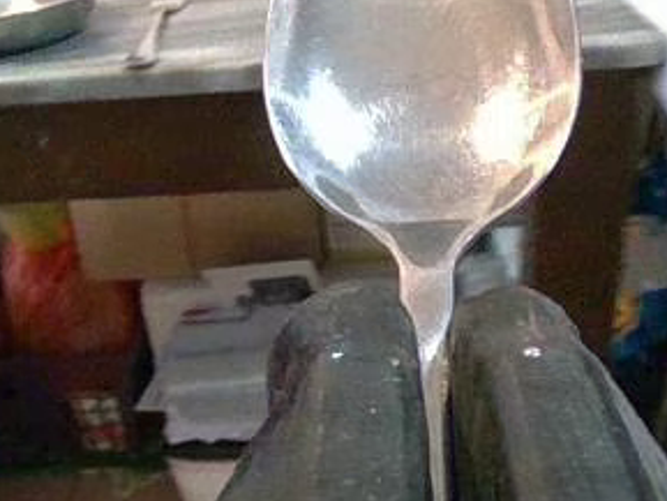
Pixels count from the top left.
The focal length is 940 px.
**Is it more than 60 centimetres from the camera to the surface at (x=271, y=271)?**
Yep.

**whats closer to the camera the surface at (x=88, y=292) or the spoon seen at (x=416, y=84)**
The spoon seen at (x=416, y=84).

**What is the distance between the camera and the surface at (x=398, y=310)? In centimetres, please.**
~8.8 centimetres.

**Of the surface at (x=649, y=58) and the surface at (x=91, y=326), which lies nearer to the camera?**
The surface at (x=649, y=58).

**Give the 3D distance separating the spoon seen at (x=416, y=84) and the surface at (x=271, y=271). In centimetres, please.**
~101.0 centimetres.

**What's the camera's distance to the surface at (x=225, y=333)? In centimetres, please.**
~110.0 centimetres.

